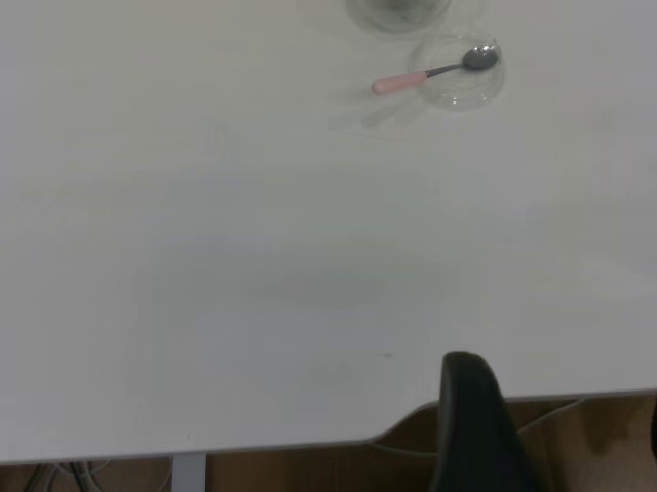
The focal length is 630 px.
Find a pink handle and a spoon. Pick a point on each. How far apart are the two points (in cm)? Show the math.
Pink handle: pixel (391, 84), depth ≈ 58.0 cm
Spoon: pixel (482, 56), depth ≈ 59.3 cm
Offset in the image plane ≈ 9.1 cm
Depth offset = 59.3 − 58.0 = 1.3 cm
Straight-line distance = √(offset in the image plane² + depth offset²) = √(9.1² + 1.3²) = 9.2 cm
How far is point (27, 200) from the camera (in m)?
0.53
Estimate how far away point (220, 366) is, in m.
0.47
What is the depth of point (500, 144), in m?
0.56
